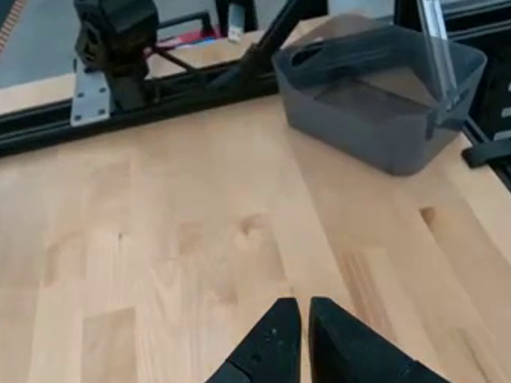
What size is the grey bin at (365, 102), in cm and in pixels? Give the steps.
True span ≈ 21.5 cm
Edges: (273, 63), (464, 120)
Span in pixels = √((464 - 273)² + (120 - 63)²) = 199 px
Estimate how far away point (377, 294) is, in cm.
41.9
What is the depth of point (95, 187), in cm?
56.4
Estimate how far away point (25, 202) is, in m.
0.565
